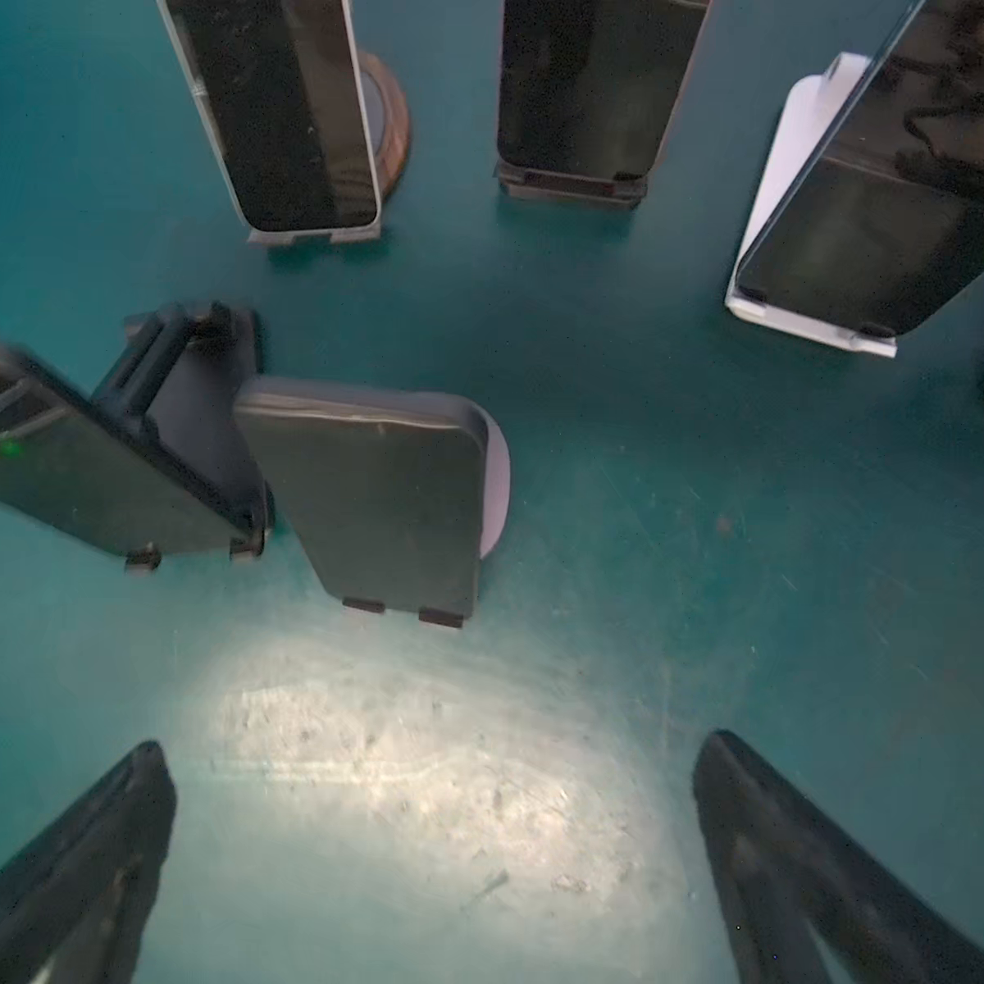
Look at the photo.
> To come at the dark phone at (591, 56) from its side facing away from the gripper, should you approach it from its right or left, in the camera's view?
right
> Turn this photo upside down. Is the gripper then to the left or right of the dark phone?
right
